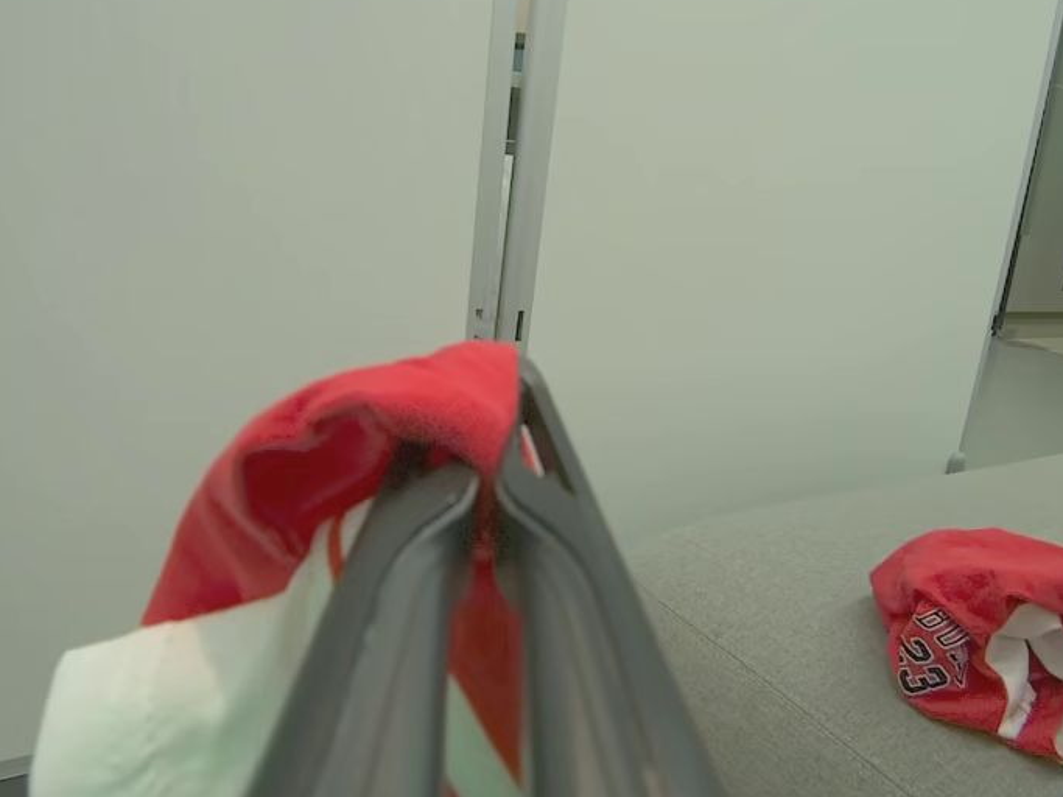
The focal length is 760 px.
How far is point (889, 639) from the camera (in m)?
0.52
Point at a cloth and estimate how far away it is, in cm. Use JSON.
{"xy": [1023, 648], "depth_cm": 44.3}
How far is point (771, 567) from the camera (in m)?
0.61
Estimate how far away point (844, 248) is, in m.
1.08
